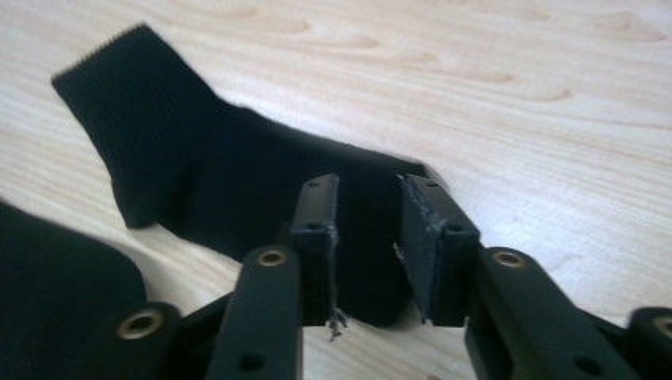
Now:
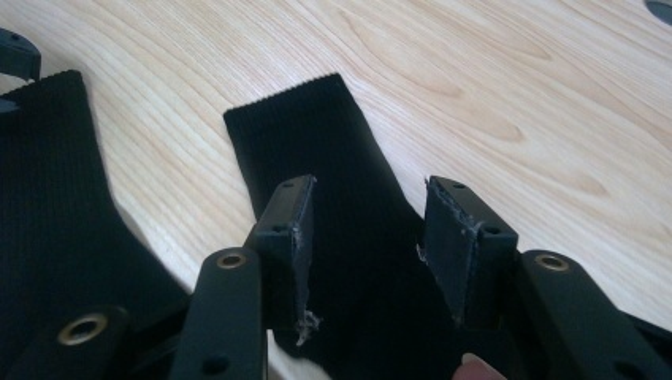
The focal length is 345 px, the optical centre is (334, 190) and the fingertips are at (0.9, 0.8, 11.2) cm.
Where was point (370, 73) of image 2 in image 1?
[176, 19]
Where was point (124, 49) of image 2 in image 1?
out of view
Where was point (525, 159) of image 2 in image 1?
[313, 40]
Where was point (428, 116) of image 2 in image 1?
[231, 34]
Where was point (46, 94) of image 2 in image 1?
out of view
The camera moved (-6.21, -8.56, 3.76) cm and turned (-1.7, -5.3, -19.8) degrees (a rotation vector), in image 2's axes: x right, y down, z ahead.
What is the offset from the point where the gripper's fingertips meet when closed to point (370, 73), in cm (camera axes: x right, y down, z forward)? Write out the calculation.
In image 1: (176, 19)
Lens distortion: small
Without the rotation = (176, 19) rotated by (1.7, 5.3, 19.8) degrees = (277, -26)
Shift in y = -26 - 73 = -99 px
Pixels from centre = -26 - 190 = -216 px
Depth = (focal length * move down - pixels from centre * move ahead) / shift = (345 * (-8.56) - (-216) * 3.76) / (-99) = (-2953.2 - (-812.16)) / (-99) = -2141.04 / (-99) = 21.6 cm
Right of the camera = (x - centre x) * depth / focal length = (370 - 334) * 21.6 / 345 = 2.3 cm
Down from the camera = (y - centre y) * depth / focal length = (73 - 190) * 21.6 / 345 = -7.3 cm
From the fingertips = (right, down, depth) - fingertips = (2.3, -7.3, 21.6) - (0.9, 0.8, 11.2) = (1.4, -8.1, 10.4) cm
Would closing now pinch that exact spot? no
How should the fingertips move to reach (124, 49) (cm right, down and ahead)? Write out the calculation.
In image 1: out of view, so can't triangulate
Depth ~ 21.6 cm
Right of the camera ~ -13.3 cm
Down from the camera ~ -8.9 cm
From the fingertips = (right, down, depth) - fingertips = (-13.3, -8.9, 21.6) - (0.9, 0.8, 11.2) = (-14.2, -9.7, 10.4) cm
Would closing now pinch that exact spot? no
